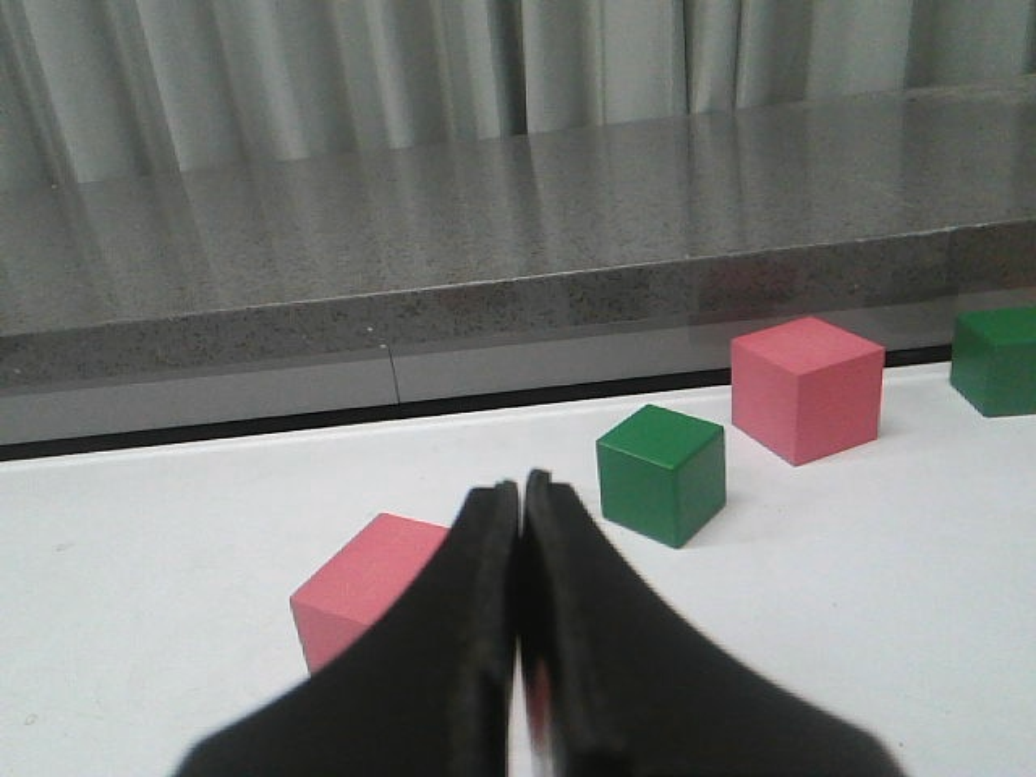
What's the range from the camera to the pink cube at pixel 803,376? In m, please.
0.435 m
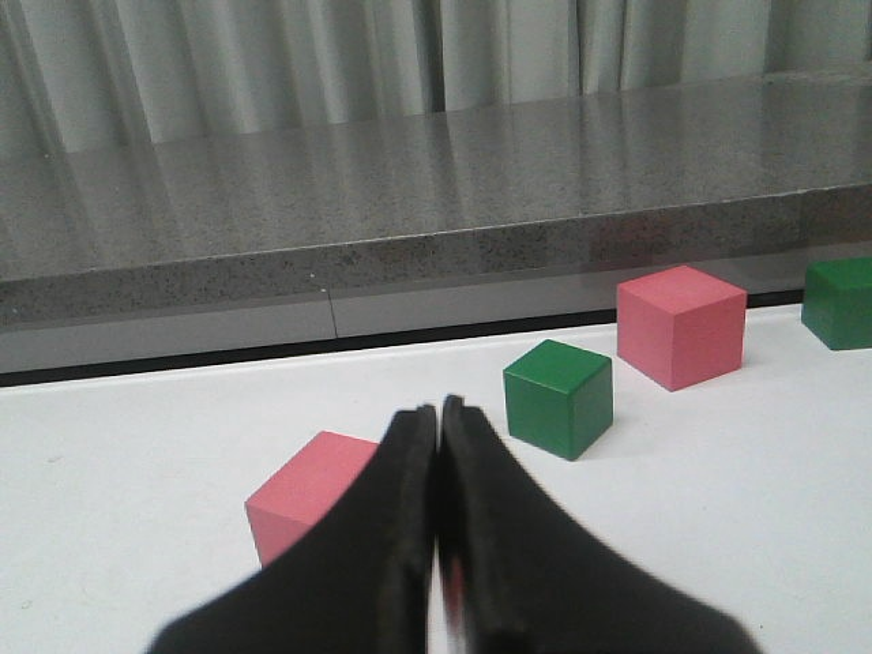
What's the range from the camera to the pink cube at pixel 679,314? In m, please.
0.434 m
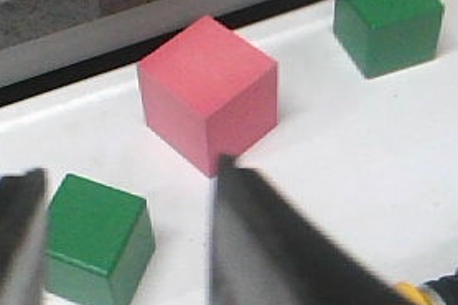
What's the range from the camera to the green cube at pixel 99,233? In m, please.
0.419 m
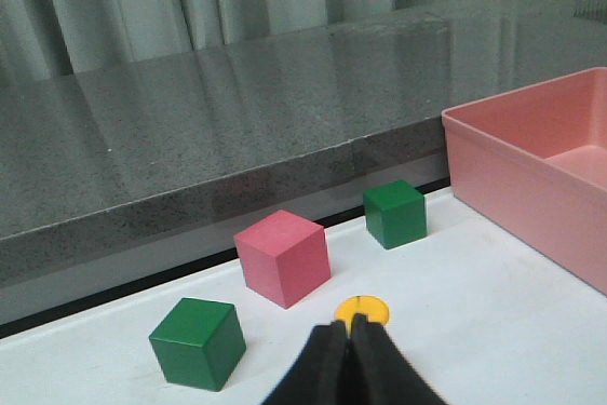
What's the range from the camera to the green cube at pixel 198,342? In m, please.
0.388 m
